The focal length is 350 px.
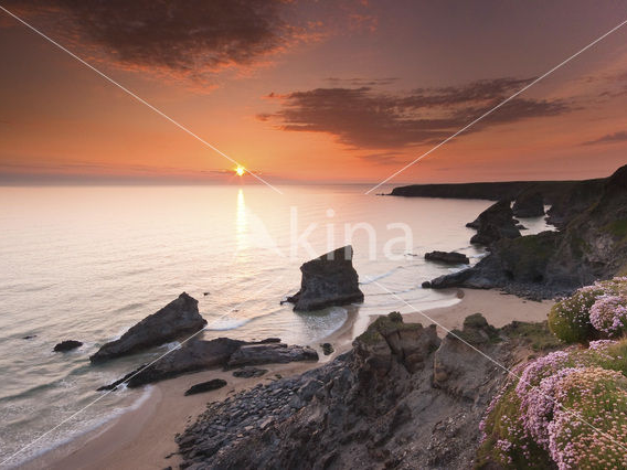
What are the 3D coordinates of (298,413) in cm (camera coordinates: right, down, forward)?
(-67, 833, 1624)

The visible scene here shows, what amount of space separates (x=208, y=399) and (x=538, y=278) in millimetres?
44556

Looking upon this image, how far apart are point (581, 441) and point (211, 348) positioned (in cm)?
2857

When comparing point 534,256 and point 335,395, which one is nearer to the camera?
point 335,395

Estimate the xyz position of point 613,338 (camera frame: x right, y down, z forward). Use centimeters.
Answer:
(886, 306, 997)

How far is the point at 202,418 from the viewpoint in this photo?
878 inches

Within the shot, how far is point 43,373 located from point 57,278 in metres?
33.0

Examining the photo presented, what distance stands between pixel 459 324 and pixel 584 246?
22.7 meters

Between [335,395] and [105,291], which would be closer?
[335,395]

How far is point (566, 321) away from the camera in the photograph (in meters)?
10.9

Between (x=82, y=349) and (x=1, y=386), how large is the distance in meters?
6.18

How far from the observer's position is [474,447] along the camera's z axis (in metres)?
9.35

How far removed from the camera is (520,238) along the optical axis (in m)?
51.7

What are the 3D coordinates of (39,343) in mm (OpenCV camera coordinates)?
(-27056, 10779, 35287)

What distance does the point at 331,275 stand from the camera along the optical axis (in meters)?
45.2

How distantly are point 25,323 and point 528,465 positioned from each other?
163ft

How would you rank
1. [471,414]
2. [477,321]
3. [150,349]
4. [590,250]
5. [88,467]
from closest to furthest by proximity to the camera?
[471,414], [477,321], [88,467], [150,349], [590,250]

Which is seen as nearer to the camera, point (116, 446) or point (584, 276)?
point (116, 446)

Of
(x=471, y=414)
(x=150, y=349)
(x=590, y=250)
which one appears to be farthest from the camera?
(x=590, y=250)

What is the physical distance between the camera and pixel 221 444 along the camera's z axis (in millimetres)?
19137

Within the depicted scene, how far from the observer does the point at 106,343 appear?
3296 cm

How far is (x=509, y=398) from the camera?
8.95m

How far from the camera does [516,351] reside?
40.6 feet
